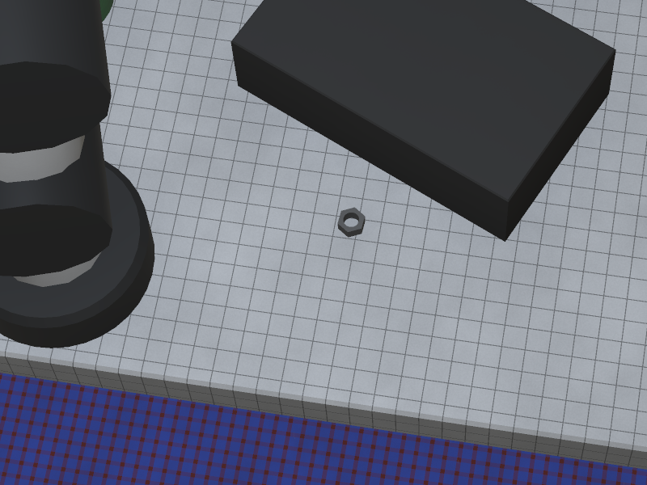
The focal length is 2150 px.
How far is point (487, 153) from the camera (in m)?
1.086
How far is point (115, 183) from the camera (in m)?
1.104
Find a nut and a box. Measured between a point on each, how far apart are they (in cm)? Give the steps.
Nut: at (348, 215), depth ≈ 112.5 cm
Box: at (433, 90), depth ≈ 110.3 cm
Gap across the image ≈ 7.7 cm
Depth gap = 112.5 − 110.3 = 2.2 cm
Total distance = √(gap across the image² + depth gap²) = √(7.7² + 2.2²) = 8.0 cm
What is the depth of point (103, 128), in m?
1.158
